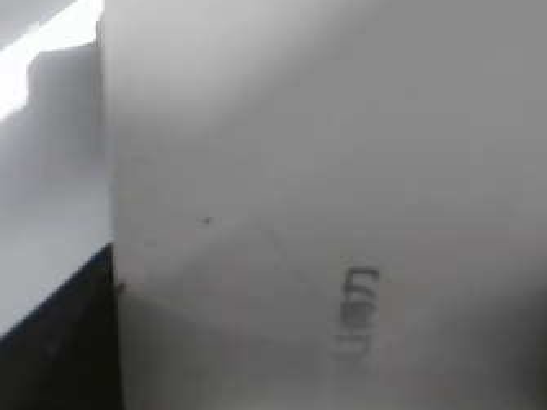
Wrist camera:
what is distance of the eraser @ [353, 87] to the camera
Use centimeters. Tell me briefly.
The camera sees the eraser @ [353, 87] at a depth of 9.3 centimeters.
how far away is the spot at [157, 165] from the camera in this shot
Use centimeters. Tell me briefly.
From the lens, the spot at [157, 165] is about 9.8 centimeters away.
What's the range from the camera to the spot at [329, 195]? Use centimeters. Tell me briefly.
Looking through the camera, the spot at [329, 195] is about 9.8 centimeters away.
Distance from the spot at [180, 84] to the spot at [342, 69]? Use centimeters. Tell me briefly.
Between the spot at [342, 69] and the spot at [180, 84], the distance is 1.9 centimeters.
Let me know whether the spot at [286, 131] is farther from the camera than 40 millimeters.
yes
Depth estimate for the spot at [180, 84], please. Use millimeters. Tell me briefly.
Relative to the camera, the spot at [180, 84] sits at a depth of 94 millimeters.
